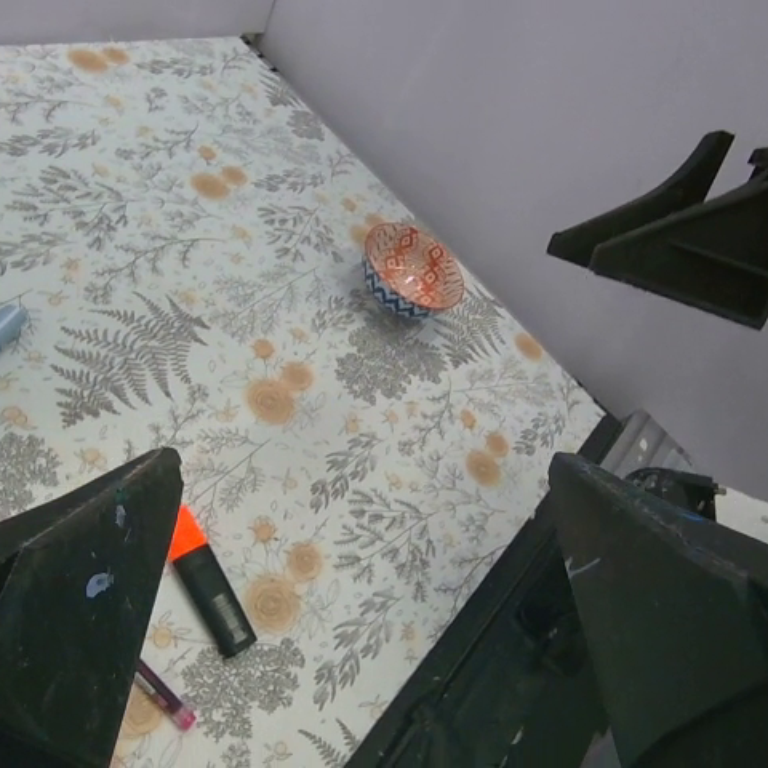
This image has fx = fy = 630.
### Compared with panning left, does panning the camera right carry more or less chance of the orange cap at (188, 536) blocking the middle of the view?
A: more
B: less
B: less

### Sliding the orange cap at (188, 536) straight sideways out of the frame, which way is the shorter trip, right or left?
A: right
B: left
B: left

